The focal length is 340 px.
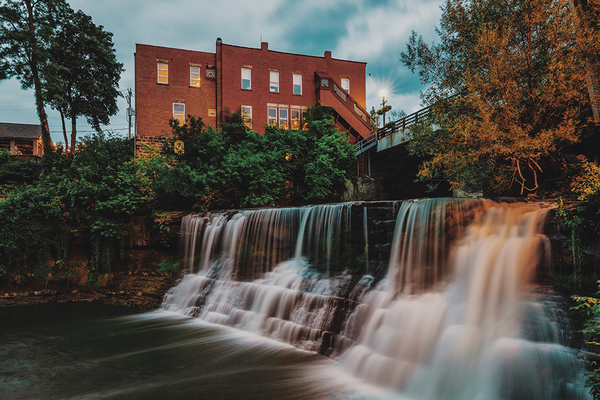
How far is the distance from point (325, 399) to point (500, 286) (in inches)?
170

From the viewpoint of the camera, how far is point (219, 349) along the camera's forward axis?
889 cm

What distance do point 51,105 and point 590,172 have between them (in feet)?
106

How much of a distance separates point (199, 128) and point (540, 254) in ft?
60.4

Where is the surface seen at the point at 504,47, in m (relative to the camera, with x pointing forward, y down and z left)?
(10.87, -4.82, -6.49)

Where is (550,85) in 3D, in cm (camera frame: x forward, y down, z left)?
(1031, -345, -753)

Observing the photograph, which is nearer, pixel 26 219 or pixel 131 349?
pixel 131 349

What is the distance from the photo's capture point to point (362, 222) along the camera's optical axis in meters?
11.6

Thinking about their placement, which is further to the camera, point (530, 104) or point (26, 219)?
point (26, 219)

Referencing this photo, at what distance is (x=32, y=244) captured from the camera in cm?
1500

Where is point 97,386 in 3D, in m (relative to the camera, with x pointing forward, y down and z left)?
(6.96, 3.79, 4.12)

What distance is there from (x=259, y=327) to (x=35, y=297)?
36.6 feet

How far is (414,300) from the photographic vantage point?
27.2 feet

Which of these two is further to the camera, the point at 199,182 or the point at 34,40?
the point at 34,40

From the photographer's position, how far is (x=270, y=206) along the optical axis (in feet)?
65.1

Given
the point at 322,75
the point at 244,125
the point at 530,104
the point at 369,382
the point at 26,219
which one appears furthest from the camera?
the point at 322,75

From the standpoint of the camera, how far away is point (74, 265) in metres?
15.8

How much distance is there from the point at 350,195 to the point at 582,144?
12888mm

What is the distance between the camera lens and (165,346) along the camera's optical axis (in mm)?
9203

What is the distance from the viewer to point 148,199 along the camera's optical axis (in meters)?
17.4

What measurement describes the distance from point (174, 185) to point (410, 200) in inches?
471

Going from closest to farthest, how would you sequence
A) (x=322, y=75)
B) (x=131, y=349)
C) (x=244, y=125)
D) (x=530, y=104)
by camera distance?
(x=131, y=349) < (x=530, y=104) < (x=244, y=125) < (x=322, y=75)

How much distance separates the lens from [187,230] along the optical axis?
1609 centimetres
